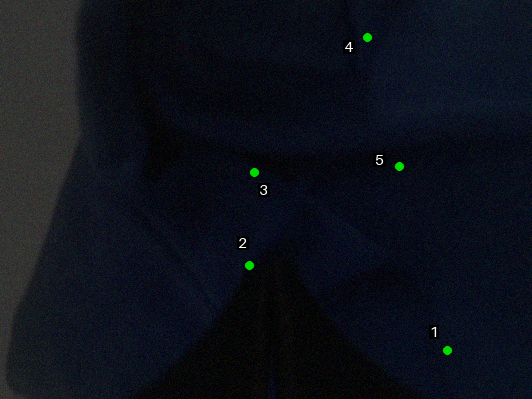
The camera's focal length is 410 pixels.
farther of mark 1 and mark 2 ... mark 1
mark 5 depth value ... 19.1 centimeters
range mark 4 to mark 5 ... 6.3 centimeters
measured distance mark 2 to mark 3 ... 9.2 centimeters
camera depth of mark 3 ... 19.8 centimeters
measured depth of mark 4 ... 19.4 centimeters
